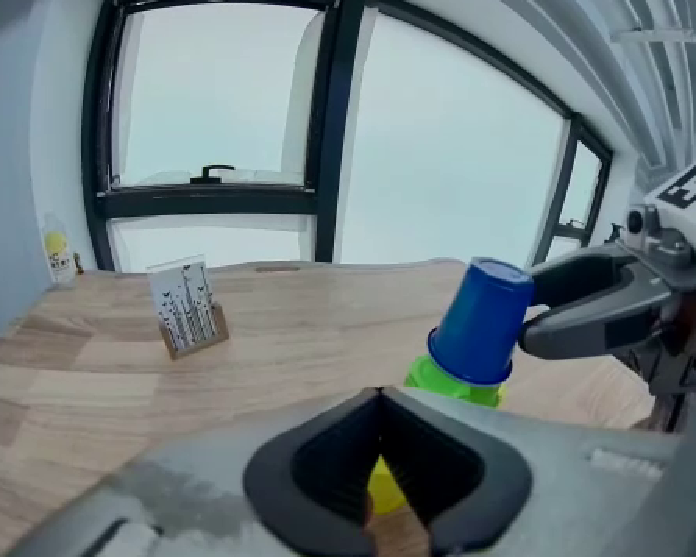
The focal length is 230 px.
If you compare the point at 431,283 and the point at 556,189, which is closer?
the point at 431,283

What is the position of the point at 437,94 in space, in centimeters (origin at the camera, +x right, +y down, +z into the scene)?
(38.9, -83.4, 84.1)

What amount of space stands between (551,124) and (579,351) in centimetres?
182.0

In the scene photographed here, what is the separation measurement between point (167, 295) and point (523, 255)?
1.928 metres

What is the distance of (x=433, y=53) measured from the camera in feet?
2.445

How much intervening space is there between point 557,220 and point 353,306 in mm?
1754

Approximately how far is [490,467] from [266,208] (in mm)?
944

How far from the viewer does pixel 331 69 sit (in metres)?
0.649

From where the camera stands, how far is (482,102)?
892 millimetres

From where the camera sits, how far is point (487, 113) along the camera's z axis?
3.029 feet

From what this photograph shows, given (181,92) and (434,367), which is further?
(181,92)

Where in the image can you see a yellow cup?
(384, 486)

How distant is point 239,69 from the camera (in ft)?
2.141

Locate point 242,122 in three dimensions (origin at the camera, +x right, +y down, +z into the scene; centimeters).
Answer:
(-40.8, -58.0, 75.5)

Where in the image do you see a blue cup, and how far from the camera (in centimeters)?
[482,317], 13.5 centimeters

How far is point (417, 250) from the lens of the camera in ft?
3.892

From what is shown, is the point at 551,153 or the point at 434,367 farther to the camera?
the point at 551,153

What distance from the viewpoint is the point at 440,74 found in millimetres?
797

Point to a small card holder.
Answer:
(186, 308)

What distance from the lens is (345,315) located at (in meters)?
0.480
